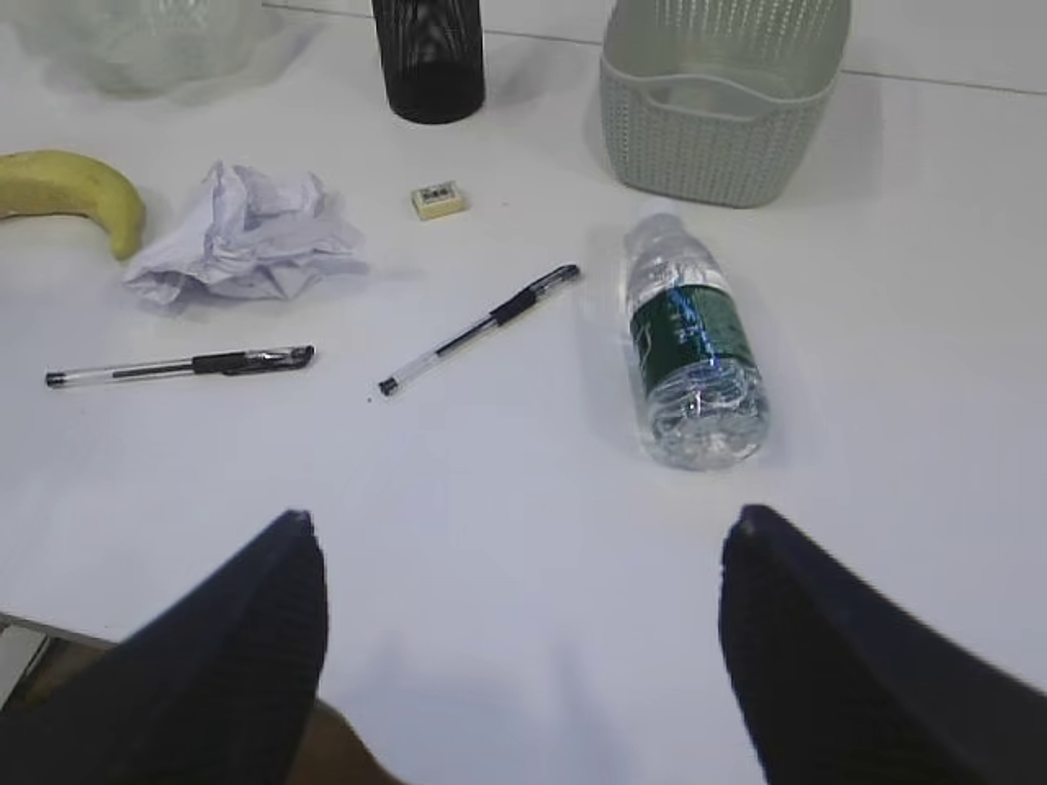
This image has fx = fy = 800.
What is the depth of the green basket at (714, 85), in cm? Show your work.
Physical size ≈ 13.7 cm
Edges: (602, 103), (825, 103)
Apparent size = 825 - 602 = 223 px
Depth = focal length · physical size / apparent size = 800 · 13.7 / 223 = 49.1 cm
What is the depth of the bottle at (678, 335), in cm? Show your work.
Physical size ≈ 5.5 cm
Edges: (634, 343), (740, 325)
Apparent size = √((740 - 634)² + (343 - 325)²) = 108 px
Depth = focal length · physical size / apparent size = 800 · 5.5 / 108 = 40.7 cm
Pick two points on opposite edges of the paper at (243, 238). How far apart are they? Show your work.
Physical size ≈ 8.7 cm
Edges: (240, 168), (247, 298)
Apparent size = √((247 - 240)² + (298 - 168)²) = 130 px
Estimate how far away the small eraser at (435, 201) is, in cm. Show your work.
Physical size ≈ 3.3 cm
Edges: (415, 206), (461, 195)
Apparent size = √((461 - 415)² + (206 - 195)²) = 47 px
Depth = focal length · physical size / apparent size = 800 · 3.3 / 47 = 56.2 cm
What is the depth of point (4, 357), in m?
0.476
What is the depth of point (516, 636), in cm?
36.2
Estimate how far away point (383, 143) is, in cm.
61.3
